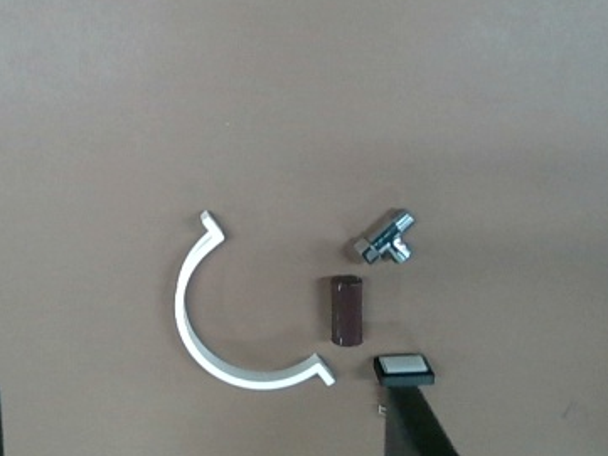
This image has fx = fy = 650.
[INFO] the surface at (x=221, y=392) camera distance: 64.0 centimetres
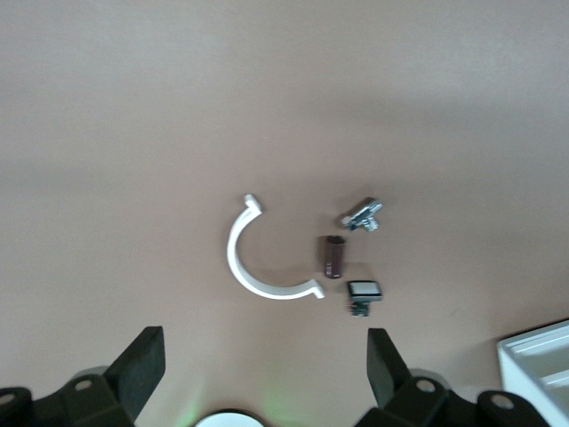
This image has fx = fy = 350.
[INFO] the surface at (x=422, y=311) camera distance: 59.3 centimetres
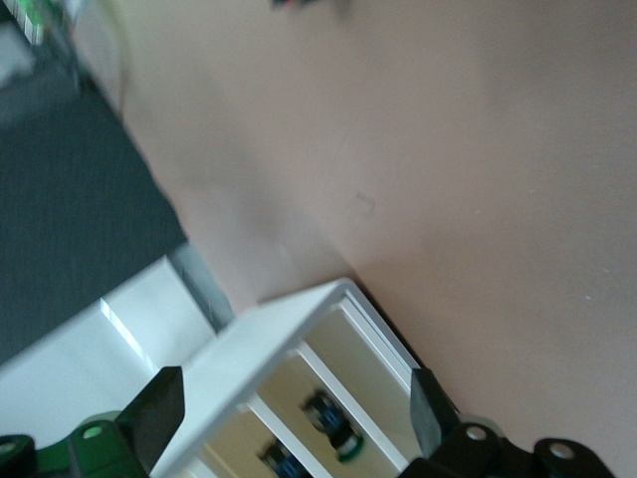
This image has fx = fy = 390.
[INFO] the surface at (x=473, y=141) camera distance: 23.3 centimetres
